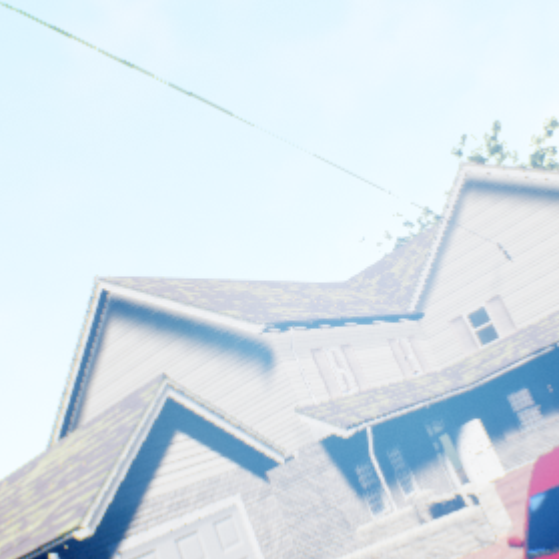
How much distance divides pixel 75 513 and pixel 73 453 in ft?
10.2

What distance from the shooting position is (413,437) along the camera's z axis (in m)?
21.3

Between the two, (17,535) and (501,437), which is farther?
(501,437)

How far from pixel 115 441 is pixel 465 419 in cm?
1637

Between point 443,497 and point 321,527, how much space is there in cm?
411

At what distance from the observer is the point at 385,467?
19137 millimetres

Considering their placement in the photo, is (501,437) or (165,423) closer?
(165,423)

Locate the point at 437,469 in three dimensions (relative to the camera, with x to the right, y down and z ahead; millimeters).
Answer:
(5461, 6479, 21374)

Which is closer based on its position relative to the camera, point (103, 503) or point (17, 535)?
point (103, 503)

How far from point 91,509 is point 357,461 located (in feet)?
29.4

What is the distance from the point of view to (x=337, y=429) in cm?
1680

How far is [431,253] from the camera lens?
2553 cm

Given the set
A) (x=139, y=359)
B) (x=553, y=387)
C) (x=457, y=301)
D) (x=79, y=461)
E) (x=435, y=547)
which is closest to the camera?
(x=435, y=547)

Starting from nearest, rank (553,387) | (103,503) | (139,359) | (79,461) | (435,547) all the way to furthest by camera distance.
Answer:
(103,503), (435,547), (79,461), (139,359), (553,387)

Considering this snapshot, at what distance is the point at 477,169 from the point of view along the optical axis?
24.4 metres

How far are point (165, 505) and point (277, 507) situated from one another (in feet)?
10.5

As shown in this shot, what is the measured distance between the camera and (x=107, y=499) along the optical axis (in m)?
11.5

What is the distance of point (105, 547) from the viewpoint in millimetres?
11620

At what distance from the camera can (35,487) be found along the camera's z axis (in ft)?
47.1

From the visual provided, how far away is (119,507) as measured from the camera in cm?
1220

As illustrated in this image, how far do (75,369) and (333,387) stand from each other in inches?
358

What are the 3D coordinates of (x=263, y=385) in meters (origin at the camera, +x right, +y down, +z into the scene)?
(-0.35, 3.02, 18.42)

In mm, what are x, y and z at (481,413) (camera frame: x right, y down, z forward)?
(8058, 5307, 24557)
